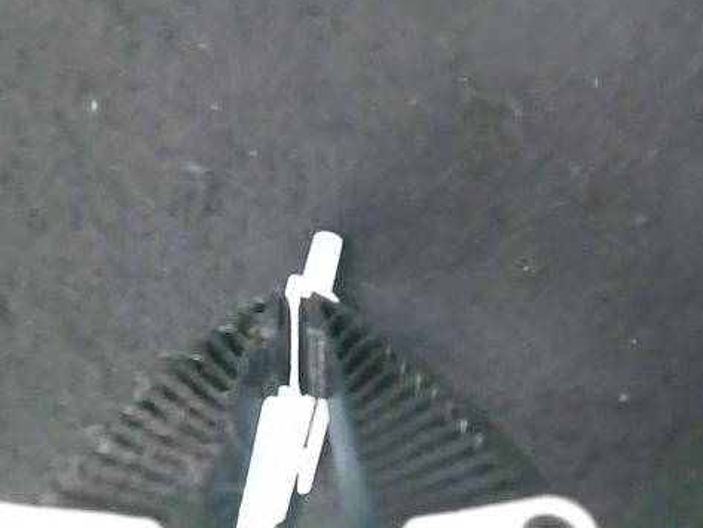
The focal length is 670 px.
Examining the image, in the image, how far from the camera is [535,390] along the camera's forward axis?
0.497 feet

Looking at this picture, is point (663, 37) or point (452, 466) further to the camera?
point (663, 37)

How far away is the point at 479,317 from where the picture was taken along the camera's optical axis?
0.474 feet

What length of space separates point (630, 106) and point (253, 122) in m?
0.072

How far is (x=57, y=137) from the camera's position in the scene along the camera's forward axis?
0.420 ft

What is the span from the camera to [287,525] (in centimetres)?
15.5

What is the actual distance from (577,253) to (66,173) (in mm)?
104

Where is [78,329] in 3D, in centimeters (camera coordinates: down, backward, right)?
(1.4, -14.3, -5.8)

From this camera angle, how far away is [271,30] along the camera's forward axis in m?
0.122

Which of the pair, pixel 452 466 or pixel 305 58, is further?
pixel 305 58

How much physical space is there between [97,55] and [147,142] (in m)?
0.018

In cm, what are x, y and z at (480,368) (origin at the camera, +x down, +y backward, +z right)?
(2.3, -14.9, 2.8)

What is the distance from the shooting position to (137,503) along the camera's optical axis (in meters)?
0.084

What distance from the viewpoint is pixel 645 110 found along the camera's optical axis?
129 millimetres

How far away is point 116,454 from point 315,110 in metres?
0.070

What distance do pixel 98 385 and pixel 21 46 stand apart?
0.072m

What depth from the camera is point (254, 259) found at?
0.454 ft

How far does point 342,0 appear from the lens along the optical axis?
12.0cm

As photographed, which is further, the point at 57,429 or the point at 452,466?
the point at 57,429

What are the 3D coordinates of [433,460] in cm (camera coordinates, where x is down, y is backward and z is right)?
(2.6, -9.3, 1.1)
